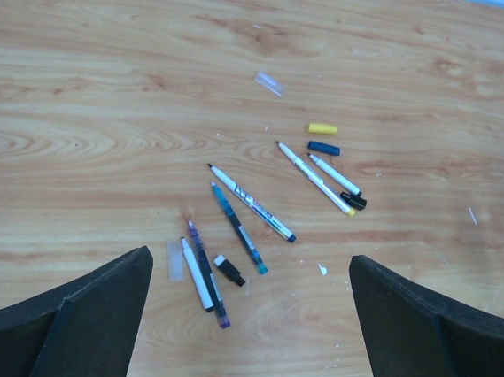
Suppose the frame were flipped horizontally; would the black cap at column 354, row 201 then be rightward of the teal pen at column 222, row 201?
no
Would the black cap at column 354, row 201 be right of centre in a horizontally flipped copy of this image?
no
Would denying that the dark blue pen cap at column 319, row 146 is to the right of the teal pen at column 222, row 201 be a mistake?
yes
Suppose the dark blue pen cap at column 319, row 146 gets towed away from the shorter white pen at column 190, row 260. Which side of the dark blue pen cap at column 319, row 146 is at the front, right or left?
right
